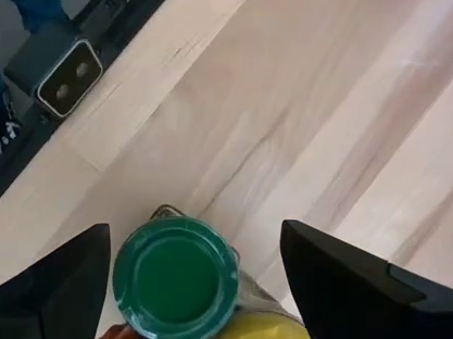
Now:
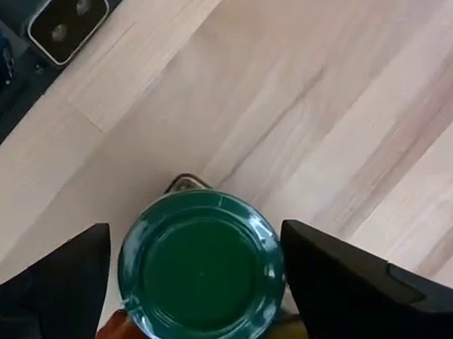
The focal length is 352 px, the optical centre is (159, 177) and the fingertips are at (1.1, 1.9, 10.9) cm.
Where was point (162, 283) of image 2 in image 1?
[146, 286]
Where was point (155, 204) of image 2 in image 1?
[140, 227]
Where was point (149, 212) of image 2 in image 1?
[136, 232]
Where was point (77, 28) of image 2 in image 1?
[77, 87]
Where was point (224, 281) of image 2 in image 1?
[193, 284]
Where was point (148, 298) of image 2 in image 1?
[136, 299]
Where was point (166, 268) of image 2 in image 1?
[149, 275]
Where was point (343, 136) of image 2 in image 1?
[305, 168]
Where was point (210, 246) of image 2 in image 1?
[181, 257]
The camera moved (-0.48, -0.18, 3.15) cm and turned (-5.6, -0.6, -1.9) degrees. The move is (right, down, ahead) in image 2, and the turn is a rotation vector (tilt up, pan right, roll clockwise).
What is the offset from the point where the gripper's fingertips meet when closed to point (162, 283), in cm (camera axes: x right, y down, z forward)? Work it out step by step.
In image 1: (146, 286)
Lens distortion: small
Corrected for the turn = (146, 286) rotated by (5.6, 0.6, 1.9) degrees = (147, 249)
Disparity in y = 249 - 283 = -34 px
Pixels from centre = 249 - 177 = 72 px
Depth = (focal length * move down - pixels from centre * move ahead) / disparity = (352 * (-0.18) - 72 * 3.15) / (-34) = (-63.36 - 226.8) / (-34) = -290.16 / (-34) = 8.5 cm
Right of the camera = (x - centre x) * depth / focal length = (162 - 159) * 8.5 / 352 = 0.1 cm
Down from the camera = (y - centre y) * depth / focal length = (283 - 177) * 8.5 / 352 = 2.6 cm
From the fingertips = (right, down, depth) - fingertips = (0.1, 2.6, 8.5) - (1.1, 1.9, 10.9) = (-1.0, 0.7, -2.4) cm
If I closed now, would that point be between the fingertips? yes
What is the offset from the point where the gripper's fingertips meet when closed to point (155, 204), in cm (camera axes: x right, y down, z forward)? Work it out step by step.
In image 1: (140, 227)
Lens distortion: small
Corrected for the turn = (140, 227) rotated by (5.6, 0.6, 1.9) degrees = (143, 192)
Disparity in x = 143 - 155 = -12 px
Pixels from centre = 143 - 159 = -16 px
Depth = (focal length * move right - pixels from centre * move ahead) / disparity = (352 * (-0.48) - (-16) * 3.15) / (-12) = (-168.96 - (-50.4)) / (-12) = -118.56 / (-12) = 9.9 cm
Right of the camera = (x - centre x) * depth / focal length = (155 - 159) * 9.9 / 352 = -0.1 cm
Down from the camera = (y - centre y) * depth / focal length = (204 - 177) * 9.9 / 352 = 0.8 cm
From the fingertips = (right, down, depth) - fingertips = (-0.1, 0.8, 9.9) - (1.1, 1.9, 10.9) = (-1.2, -1.1, -1.0) cm
If I closed now, would that point be between the fingertips? maybe
